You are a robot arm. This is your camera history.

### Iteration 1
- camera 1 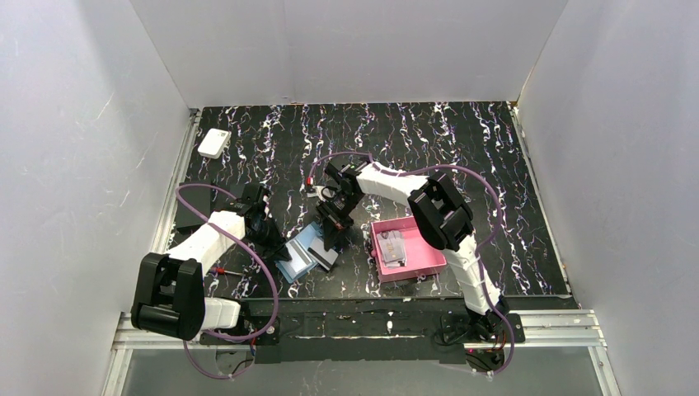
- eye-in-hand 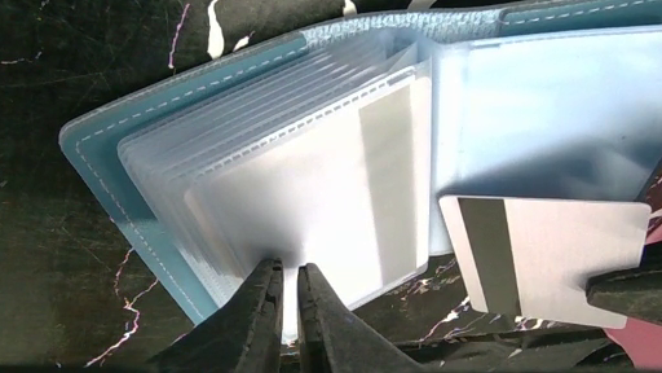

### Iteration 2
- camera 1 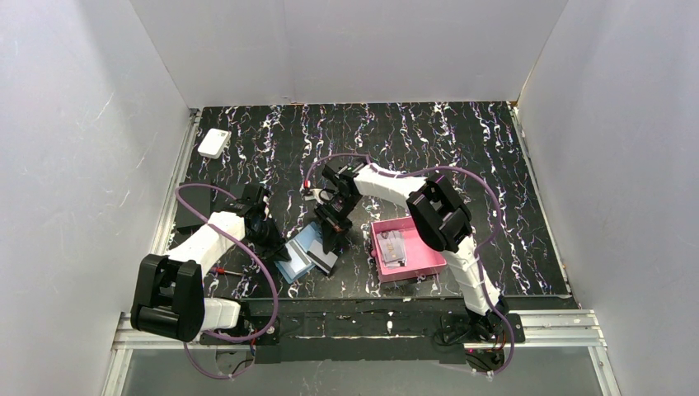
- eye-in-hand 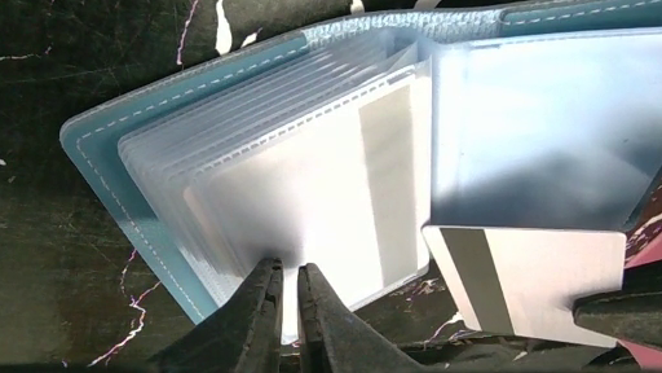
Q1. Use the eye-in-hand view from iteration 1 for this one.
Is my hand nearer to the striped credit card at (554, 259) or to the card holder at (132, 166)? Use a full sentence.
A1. Checking the striped credit card at (554, 259) against the card holder at (132, 166), the one nearer my gripper is the card holder.

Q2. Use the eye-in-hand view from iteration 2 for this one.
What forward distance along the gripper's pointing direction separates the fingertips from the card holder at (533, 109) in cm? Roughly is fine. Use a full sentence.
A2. Moving straight along its axis, the tool tip reaches the level of the card holder at (533, 109) after 2 centimeters.

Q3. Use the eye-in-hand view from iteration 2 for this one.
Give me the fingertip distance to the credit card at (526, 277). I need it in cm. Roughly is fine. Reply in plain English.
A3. Straight-line range from the fingertips to the credit card at (526, 277): 8 centimeters.

